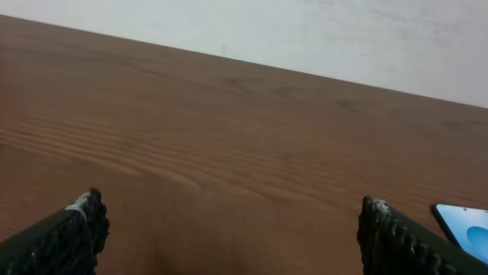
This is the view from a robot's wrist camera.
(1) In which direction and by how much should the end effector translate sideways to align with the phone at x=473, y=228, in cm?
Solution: 25.2 right
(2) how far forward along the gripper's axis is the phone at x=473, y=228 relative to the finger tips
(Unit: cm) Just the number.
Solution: 16.0
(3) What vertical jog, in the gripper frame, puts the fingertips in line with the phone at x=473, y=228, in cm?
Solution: 18.2 down
